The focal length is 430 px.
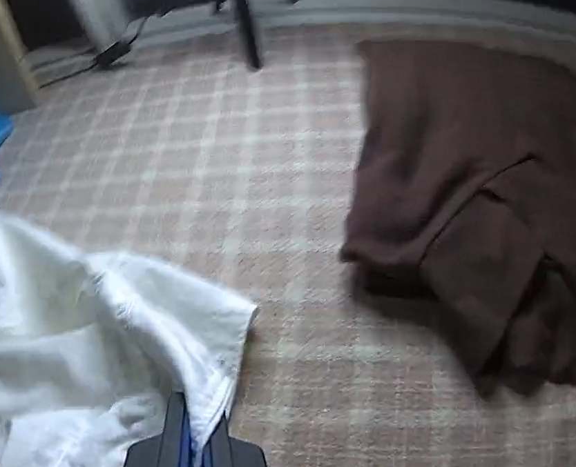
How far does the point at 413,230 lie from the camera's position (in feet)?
0.894

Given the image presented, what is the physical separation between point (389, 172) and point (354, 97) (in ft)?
0.487

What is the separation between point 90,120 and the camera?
0.464m

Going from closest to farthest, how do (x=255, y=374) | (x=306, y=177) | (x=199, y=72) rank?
(x=255, y=374) < (x=306, y=177) < (x=199, y=72)

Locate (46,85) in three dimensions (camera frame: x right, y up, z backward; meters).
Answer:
(-0.358, 0.248, -0.560)

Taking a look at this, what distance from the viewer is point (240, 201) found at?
34.5 centimetres

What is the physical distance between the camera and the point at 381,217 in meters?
0.281

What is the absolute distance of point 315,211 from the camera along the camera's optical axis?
33.1 centimetres

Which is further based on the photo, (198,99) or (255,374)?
(198,99)

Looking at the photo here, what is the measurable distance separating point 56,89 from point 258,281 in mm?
477

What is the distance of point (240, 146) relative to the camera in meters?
0.388

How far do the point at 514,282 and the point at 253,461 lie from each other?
0.208 meters

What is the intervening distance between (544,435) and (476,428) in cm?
4.5

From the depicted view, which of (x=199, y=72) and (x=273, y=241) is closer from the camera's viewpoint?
(x=273, y=241)

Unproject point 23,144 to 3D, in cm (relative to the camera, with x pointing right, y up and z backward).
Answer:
(-33.1, 12.8, -46.5)

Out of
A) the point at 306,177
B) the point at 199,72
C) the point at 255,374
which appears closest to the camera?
the point at 255,374

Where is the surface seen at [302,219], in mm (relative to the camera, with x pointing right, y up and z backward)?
(11, 11, -328)

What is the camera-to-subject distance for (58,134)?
459mm

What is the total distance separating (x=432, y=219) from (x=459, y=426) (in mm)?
132

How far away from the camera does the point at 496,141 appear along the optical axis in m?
0.310

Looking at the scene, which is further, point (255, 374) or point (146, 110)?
point (146, 110)

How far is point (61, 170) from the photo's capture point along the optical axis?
41.1cm

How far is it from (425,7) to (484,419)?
0.527 m
